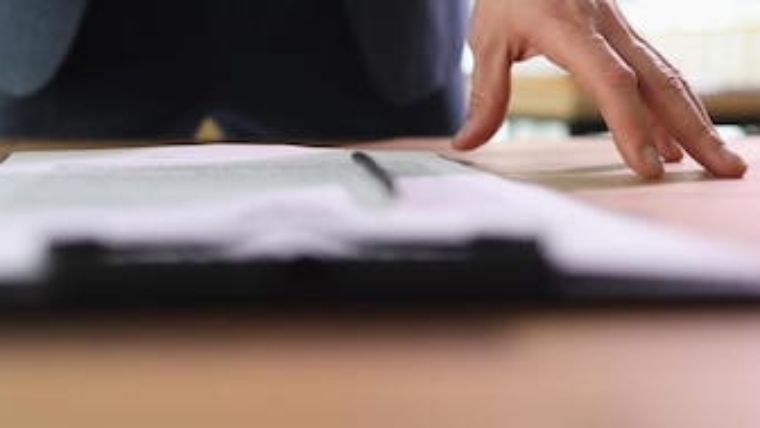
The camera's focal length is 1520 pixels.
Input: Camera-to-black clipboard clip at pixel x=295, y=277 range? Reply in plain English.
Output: Depth: 0.343 m.
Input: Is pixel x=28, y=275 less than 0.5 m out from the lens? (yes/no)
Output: Yes.
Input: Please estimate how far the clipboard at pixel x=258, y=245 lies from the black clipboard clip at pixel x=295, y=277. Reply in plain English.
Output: Roughly 0.011 m in a straight line.
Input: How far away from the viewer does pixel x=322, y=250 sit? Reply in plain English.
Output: Depth: 0.344 m.
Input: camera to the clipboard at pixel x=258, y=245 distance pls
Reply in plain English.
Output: 0.345 m, roughly.
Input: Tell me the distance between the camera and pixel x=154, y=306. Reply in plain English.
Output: Estimated at 0.342 m.
